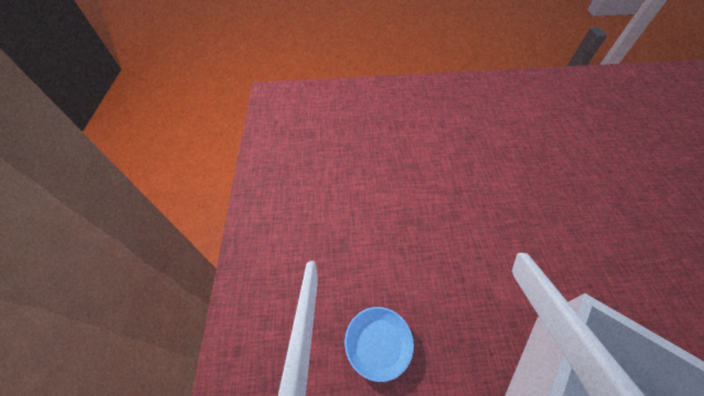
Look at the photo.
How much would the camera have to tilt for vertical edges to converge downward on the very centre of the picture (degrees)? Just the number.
35

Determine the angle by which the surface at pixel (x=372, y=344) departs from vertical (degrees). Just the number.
90

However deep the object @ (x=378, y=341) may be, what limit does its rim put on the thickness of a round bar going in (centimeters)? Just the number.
5.7

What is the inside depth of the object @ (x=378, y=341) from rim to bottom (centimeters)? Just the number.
0.9

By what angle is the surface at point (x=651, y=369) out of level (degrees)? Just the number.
90

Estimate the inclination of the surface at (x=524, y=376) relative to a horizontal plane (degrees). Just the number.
90

